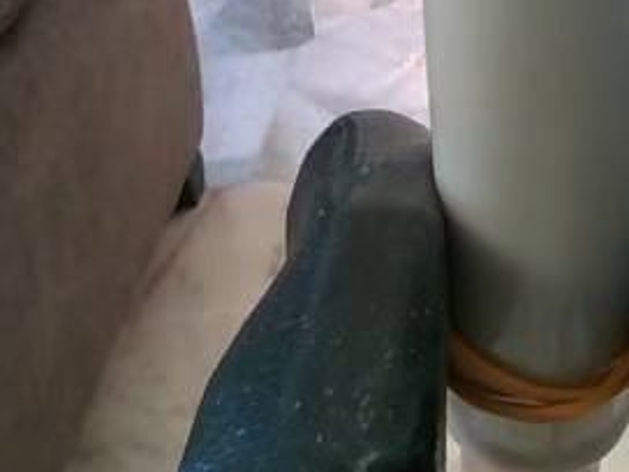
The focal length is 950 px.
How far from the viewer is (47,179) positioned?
2.981 feet

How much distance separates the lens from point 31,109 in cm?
89.2

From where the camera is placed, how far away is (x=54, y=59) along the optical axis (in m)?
0.918

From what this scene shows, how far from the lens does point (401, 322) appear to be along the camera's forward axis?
70mm

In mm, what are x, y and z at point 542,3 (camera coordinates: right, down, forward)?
(15, -16, 61)

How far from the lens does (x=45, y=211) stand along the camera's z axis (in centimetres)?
90.6

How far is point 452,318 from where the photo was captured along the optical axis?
0.296ft

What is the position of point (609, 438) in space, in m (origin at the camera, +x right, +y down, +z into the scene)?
(0.033, 0.022, 0.104)

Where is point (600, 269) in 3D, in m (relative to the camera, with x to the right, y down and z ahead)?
(0.024, 0.003, 0.078)

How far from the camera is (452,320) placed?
0.090m

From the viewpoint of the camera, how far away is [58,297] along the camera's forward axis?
0.927m

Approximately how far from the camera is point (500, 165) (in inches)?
2.84
